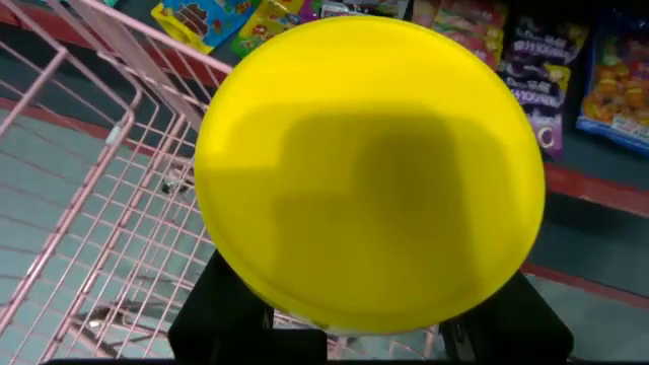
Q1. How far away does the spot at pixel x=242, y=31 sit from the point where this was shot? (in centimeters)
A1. 49.0 cm.

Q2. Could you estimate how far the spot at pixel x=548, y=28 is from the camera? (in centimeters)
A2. 54.0 cm.

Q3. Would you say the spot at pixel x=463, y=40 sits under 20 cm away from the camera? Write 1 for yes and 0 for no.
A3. 0

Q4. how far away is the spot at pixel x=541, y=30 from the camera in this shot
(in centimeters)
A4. 53.8 cm.

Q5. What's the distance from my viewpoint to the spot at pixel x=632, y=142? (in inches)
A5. 18.2 in.

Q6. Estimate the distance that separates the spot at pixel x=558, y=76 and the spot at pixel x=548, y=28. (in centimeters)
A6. 9.7 cm.

